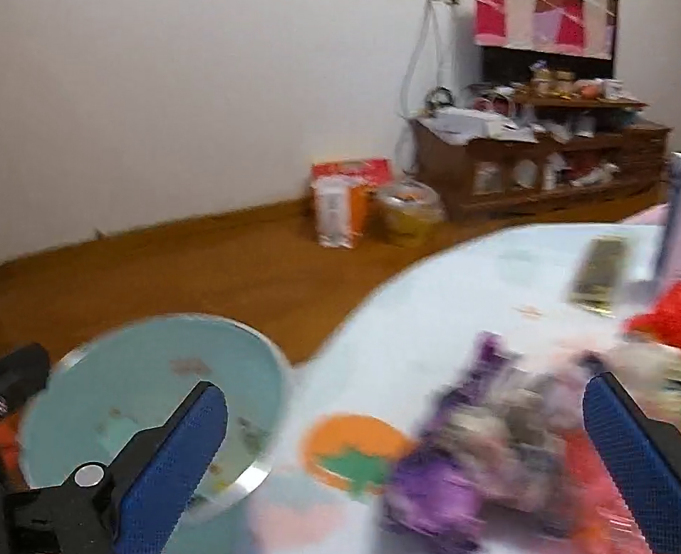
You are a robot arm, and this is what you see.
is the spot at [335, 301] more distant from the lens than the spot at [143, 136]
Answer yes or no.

no

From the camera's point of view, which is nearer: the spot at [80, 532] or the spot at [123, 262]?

the spot at [80, 532]

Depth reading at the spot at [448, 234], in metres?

1.81 metres

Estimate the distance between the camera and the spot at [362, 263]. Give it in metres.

1.67 metres

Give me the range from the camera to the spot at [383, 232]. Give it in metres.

1.87 metres

